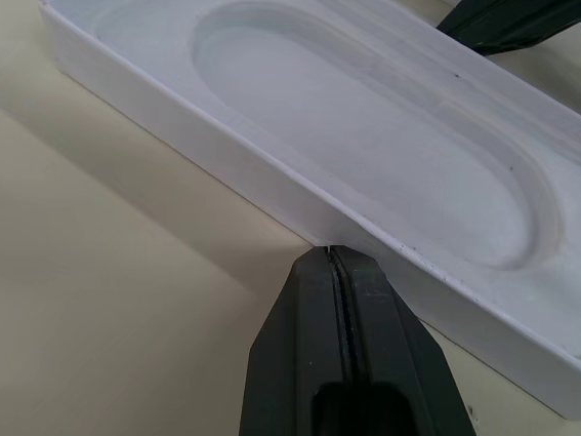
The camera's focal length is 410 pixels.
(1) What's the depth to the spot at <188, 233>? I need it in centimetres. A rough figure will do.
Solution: About 10 centimetres.
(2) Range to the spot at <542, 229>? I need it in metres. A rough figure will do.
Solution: About 0.12 metres.
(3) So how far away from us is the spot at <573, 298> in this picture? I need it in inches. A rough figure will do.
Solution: About 4 inches.
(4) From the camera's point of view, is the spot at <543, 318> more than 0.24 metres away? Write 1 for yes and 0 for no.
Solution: 0
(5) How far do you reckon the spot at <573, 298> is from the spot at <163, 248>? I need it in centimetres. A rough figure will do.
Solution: About 11 centimetres.
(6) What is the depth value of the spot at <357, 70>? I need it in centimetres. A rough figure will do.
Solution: About 14 centimetres.
